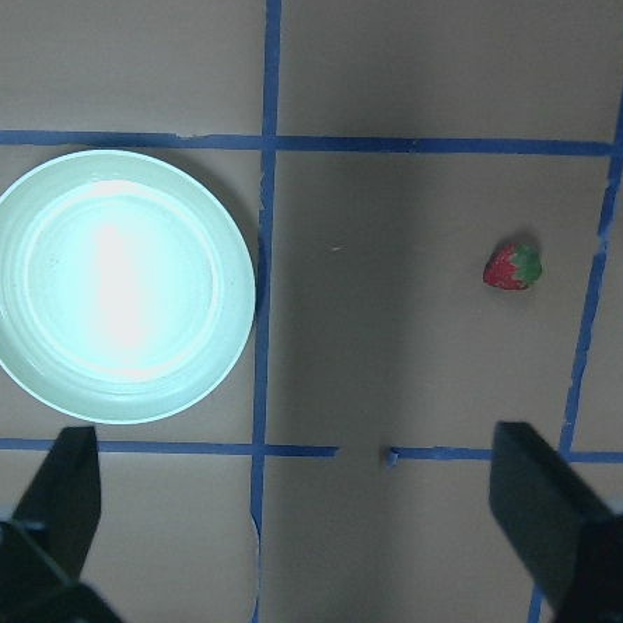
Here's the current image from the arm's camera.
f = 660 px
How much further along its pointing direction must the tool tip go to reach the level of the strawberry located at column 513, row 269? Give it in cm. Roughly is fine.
29 cm
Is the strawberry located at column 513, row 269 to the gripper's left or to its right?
right
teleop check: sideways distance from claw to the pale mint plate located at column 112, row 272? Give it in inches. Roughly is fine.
left: 4 in
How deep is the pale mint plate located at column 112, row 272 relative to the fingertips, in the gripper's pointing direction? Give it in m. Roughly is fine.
0.31 m
